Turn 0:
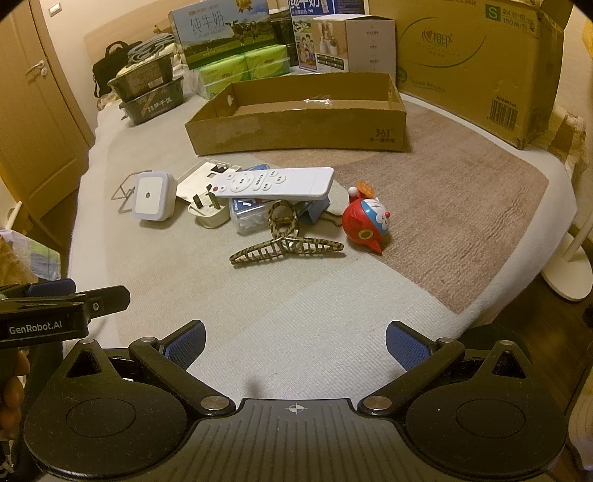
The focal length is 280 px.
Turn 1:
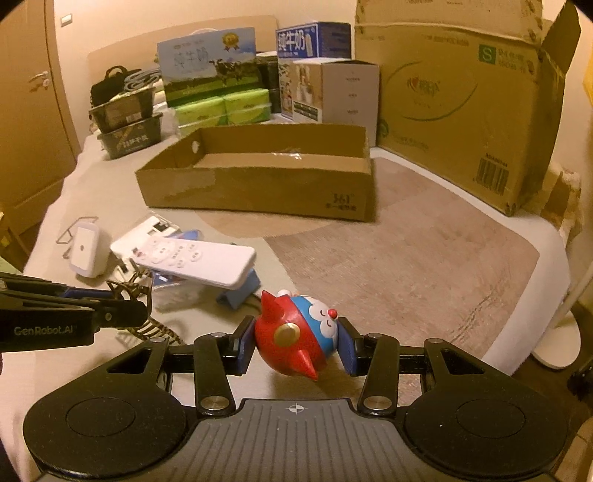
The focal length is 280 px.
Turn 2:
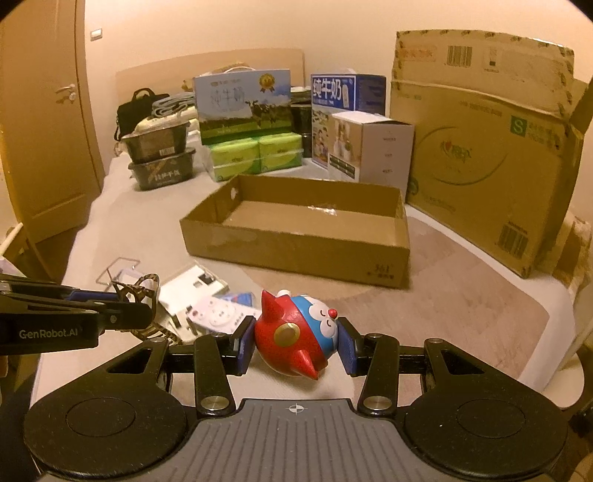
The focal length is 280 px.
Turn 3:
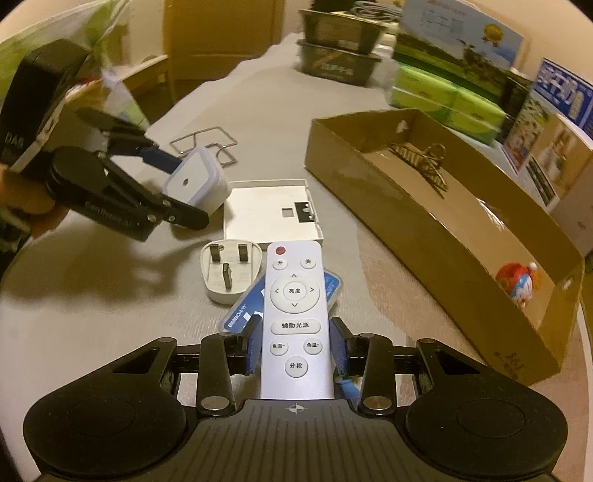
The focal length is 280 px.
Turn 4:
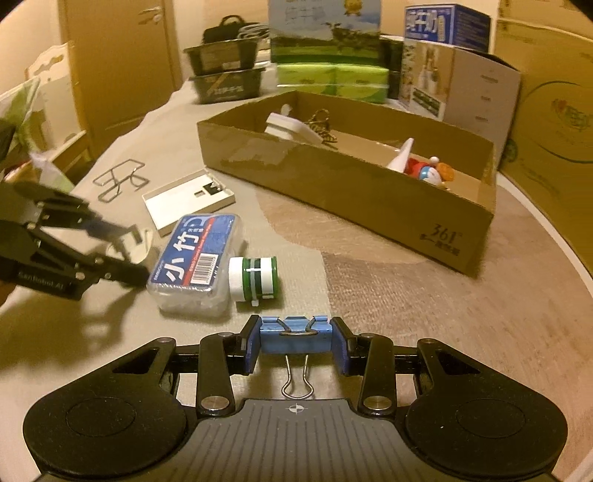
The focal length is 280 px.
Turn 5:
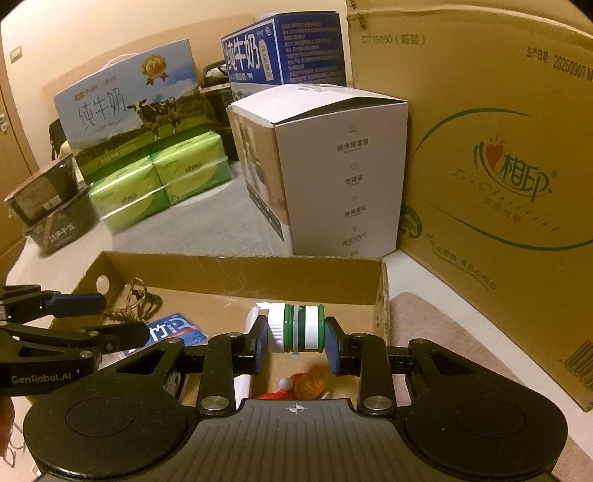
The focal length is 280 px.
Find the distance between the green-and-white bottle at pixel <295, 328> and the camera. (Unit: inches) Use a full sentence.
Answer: The z-distance from the camera to the green-and-white bottle at pixel <295, 328> is 5.3 inches.
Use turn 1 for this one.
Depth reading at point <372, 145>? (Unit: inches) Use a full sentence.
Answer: The camera sees point <372, 145> at a depth of 21.2 inches.
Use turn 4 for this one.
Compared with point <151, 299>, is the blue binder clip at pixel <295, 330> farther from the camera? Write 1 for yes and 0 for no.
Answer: 0
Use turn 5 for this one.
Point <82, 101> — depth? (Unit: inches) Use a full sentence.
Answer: Point <82, 101> has a depth from the camera of 12.5 inches.
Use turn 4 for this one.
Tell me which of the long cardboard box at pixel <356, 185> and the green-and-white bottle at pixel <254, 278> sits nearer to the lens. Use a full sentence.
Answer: From the camera's viewpoint, the closer of the long cardboard box at pixel <356, 185> and the green-and-white bottle at pixel <254, 278> is the green-and-white bottle.
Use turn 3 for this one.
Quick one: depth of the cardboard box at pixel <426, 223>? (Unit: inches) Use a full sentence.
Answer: Relative to the camera, the cardboard box at pixel <426, 223> sits at a depth of 8.0 inches.
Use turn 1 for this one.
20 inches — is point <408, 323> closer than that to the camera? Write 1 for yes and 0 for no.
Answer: 1
